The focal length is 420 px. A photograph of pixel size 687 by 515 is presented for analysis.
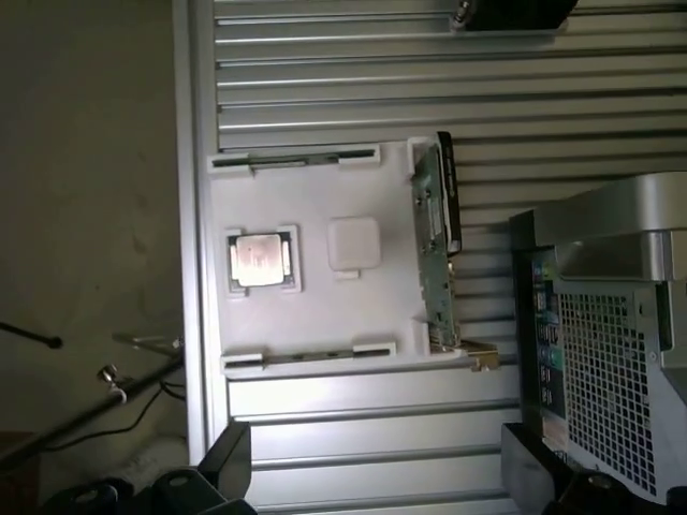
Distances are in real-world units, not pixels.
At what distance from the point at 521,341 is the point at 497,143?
0.180m

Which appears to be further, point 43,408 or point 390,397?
point 43,408

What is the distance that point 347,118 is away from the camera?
0.384 meters

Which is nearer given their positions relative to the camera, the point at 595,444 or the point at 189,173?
the point at 595,444

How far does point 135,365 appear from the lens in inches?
47.55

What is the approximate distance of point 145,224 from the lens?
1.226 metres

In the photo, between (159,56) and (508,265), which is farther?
(159,56)

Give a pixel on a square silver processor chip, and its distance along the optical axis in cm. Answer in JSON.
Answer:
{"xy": [261, 260], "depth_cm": 35.6}

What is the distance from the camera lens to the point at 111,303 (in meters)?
1.217

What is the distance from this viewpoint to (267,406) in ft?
1.218

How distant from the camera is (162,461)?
3.753 feet

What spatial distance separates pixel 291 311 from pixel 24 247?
124.6cm

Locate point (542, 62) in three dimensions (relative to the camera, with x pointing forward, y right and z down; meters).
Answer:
(0.392, 0.187, -0.187)

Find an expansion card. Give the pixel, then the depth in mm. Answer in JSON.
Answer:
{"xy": [434, 247], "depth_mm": 319}

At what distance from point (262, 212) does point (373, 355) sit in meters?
0.155

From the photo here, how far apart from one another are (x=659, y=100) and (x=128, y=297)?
1261 millimetres

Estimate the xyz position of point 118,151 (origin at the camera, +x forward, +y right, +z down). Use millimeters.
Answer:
(1240, -663, -328)

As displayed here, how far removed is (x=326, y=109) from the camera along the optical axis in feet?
1.262

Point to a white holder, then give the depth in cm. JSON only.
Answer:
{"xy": [322, 203], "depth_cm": 37.0}

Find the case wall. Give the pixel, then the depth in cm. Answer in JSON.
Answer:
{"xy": [612, 355], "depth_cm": 26.2}

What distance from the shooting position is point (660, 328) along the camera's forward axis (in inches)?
8.83
